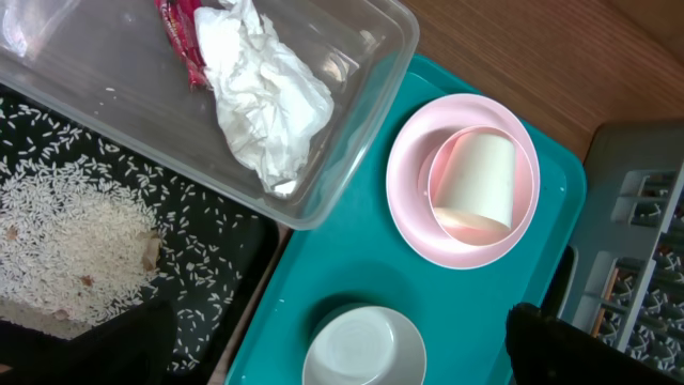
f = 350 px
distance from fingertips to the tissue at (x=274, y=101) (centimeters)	24
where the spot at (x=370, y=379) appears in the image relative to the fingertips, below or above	below
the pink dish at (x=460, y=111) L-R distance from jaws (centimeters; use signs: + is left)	-13
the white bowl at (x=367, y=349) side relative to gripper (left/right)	right
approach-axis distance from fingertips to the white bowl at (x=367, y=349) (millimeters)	187
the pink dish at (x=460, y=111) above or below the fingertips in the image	above
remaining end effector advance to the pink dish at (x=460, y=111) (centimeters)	31
